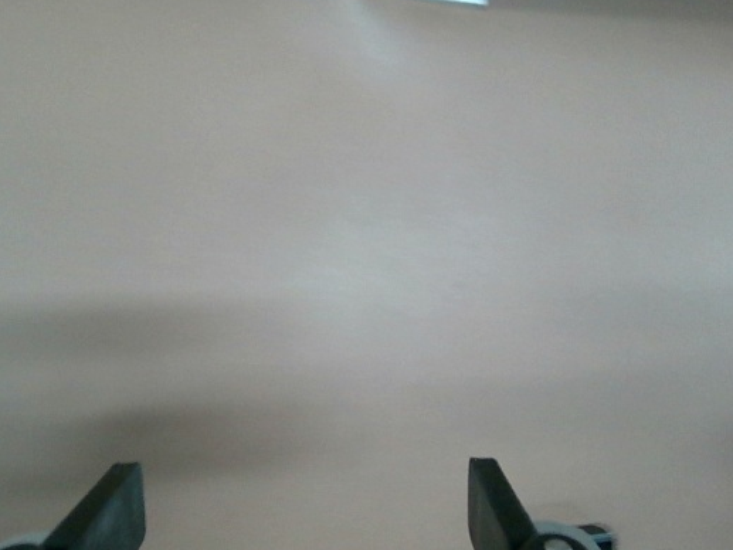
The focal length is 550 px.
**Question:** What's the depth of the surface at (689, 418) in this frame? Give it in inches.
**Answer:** ~16.5 inches

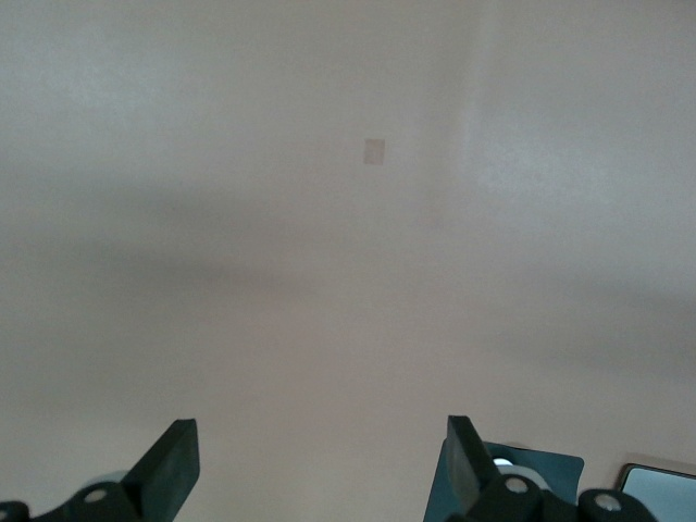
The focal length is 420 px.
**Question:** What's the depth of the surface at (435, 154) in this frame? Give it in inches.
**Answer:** ~19.7 inches

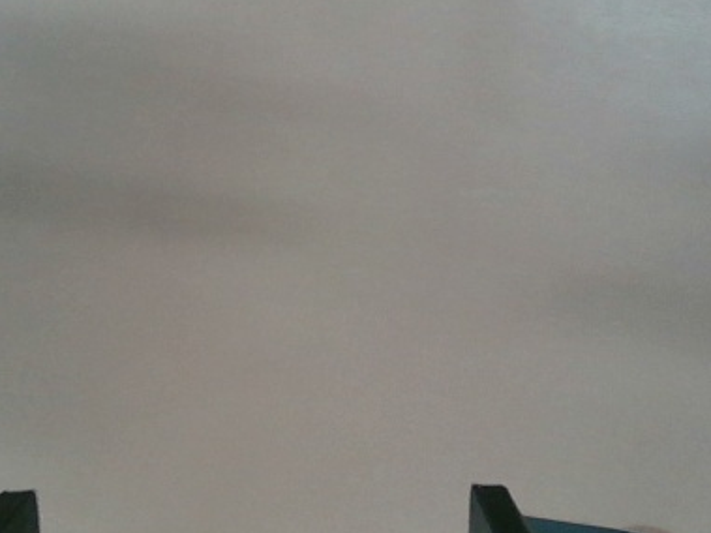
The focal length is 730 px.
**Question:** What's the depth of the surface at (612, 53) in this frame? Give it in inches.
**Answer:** ~17.0 inches

